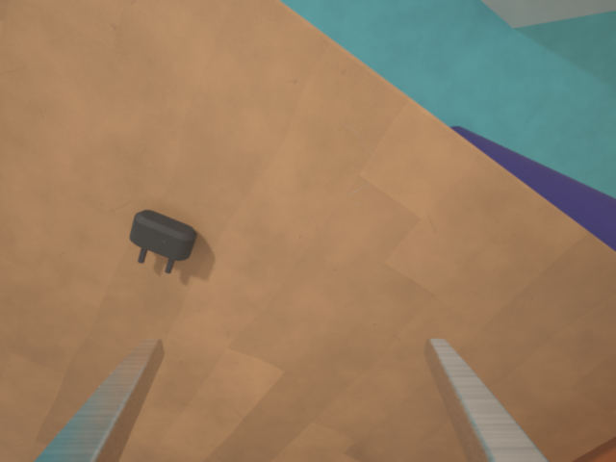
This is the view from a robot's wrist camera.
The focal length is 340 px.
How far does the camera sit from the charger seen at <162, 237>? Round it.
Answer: From the lens, the charger seen at <162, 237> is about 22 cm away.
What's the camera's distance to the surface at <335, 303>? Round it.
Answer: The range from the camera to the surface at <335, 303> is 26 cm.
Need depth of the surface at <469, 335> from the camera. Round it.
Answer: The surface at <469, 335> is at a depth of 26 cm.
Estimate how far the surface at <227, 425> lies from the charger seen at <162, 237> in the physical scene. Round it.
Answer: Measured in 3D, the distance from the charger seen at <162, 237> to the surface at <227, 425> is 21 cm.
